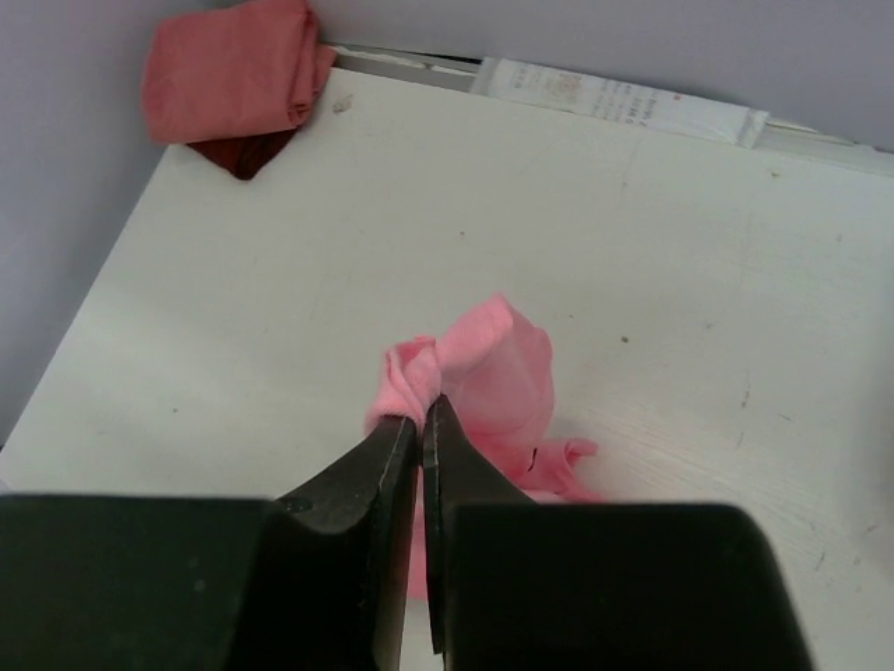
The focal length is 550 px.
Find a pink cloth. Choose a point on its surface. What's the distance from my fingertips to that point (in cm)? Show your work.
Where the fingertips would meet: at (424, 404), depth ≈ 14.9 cm
Pink cloth: at (228, 73), depth ≈ 68.8 cm
Forward = object depth − fingertip depth = 68.8 − 14.9 = 53.9 cm
Right of the fingertips ≈ -27.2 cm
Down from the fingertips ≈ -36.0 cm
Total distance = √(forward² + right² + down²) = √(53.9² + (-27.2)² + (-36.0)²) = 70.3 cm
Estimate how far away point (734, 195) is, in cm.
51.3
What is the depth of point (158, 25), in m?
0.772
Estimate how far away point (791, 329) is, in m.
0.466
